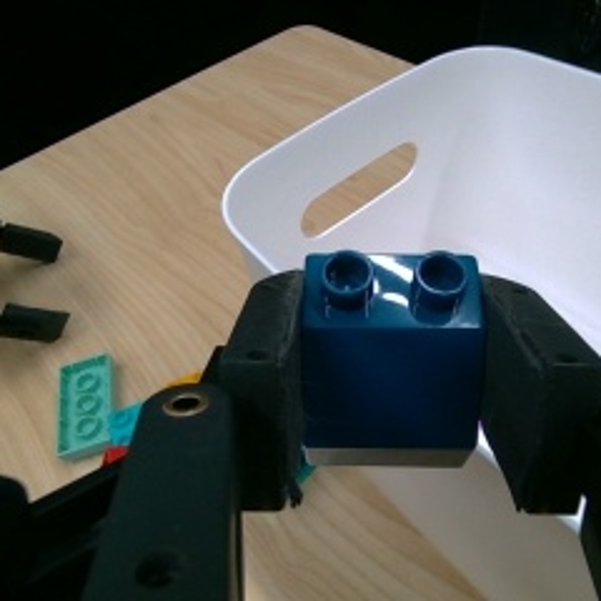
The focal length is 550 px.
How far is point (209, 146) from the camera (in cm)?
51.1
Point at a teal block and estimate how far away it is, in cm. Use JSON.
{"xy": [86, 379], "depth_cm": 34.1}
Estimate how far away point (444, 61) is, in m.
0.275
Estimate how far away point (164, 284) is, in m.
0.400
